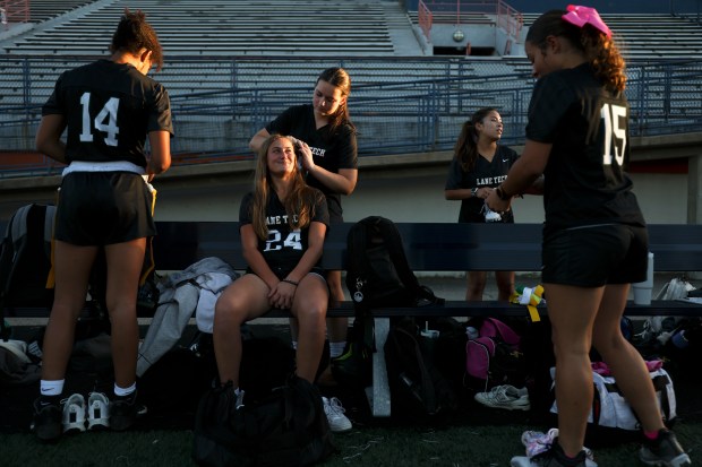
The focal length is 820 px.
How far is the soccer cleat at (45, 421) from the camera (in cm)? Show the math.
Edge pixels: (47, 396), (47, 441)
Physical size: about 20.5 cm
Size in pixels = 441 - 396 = 45 px
Depth = focal length * physical size / size in pixels = 820 * 20.5 / 45 = 373.6 cm
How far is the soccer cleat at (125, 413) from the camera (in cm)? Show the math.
Edge pixels: (125, 395), (125, 430)
Physical size: about 16.6 cm
Size in pixels = 430 - 395 = 35 px
Depth = focal length * physical size / size in pixels = 820 * 16.6 / 35 = 388.9 cm
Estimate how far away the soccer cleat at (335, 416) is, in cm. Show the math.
Edge pixels: (331, 397), (342, 432)
Physical size: about 17.5 cm
Size in pixels = sqrt((342 - 331)^2 + (432 - 397)^2) = 37 px
Depth = focal length * physical size / size in pixels = 820 * 17.5 / 37 = 387.8 cm
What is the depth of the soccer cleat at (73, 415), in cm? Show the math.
Edge pixels: (74, 393), (74, 431)
Physical size: about 17.7 cm
Size in pixels = 431 - 393 = 38 px
Depth = focal length * physical size / size in pixels = 820 * 17.7 / 38 = 381.9 cm
